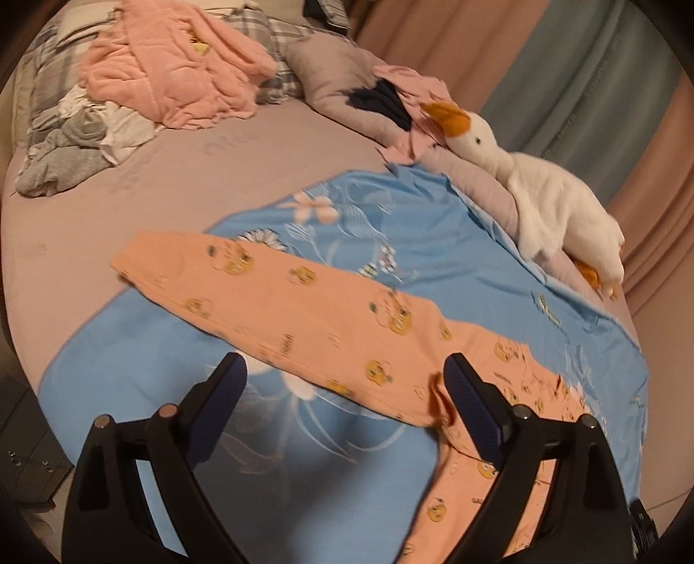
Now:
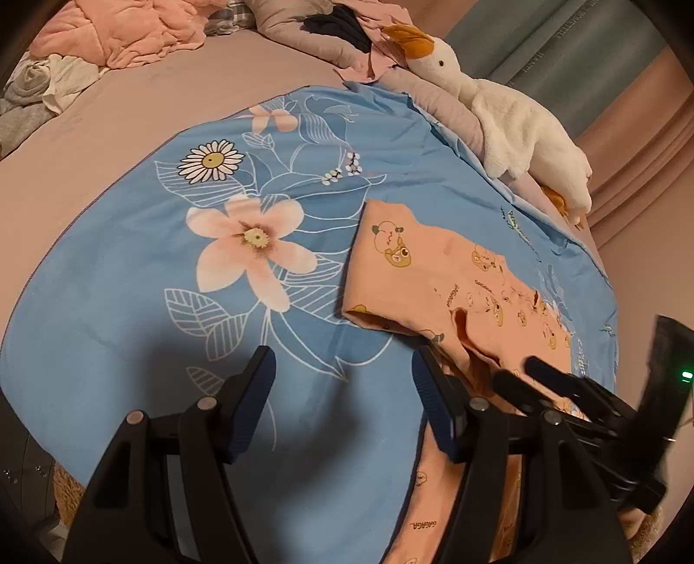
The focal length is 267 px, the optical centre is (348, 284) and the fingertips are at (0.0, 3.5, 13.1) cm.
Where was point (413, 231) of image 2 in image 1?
[437, 328]
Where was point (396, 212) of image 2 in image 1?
[423, 308]
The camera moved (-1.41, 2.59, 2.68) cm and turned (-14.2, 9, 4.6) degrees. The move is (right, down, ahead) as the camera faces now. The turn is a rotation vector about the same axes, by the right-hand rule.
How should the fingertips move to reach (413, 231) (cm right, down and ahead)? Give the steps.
In image 1: (437, 328)
Lens distortion: too large to triangulate
Estimated depth: about 26.6 cm
Right of the camera: about 6.8 cm
Down from the camera: about -5.4 cm
From the fingertips = (right, down, depth) - fingertips = (6.8, -5.4, 26.6) - (0.0, 3.5, 13.1) = (6.8, -8.9, 13.5) cm
Would the fingertips close on that exact spot? no
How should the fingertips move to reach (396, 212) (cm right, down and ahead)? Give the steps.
In image 1: (423, 308)
Lens distortion: too large to triangulate
Estimated depth: about 26.2 cm
Right of the camera: about 4.9 cm
Down from the camera: about -7.3 cm
From the fingertips = (right, down, depth) - fingertips = (4.9, -7.3, 26.2) - (0.0, 3.5, 13.1) = (4.9, -10.8, 13.1) cm
Would the fingertips close on that exact spot? no
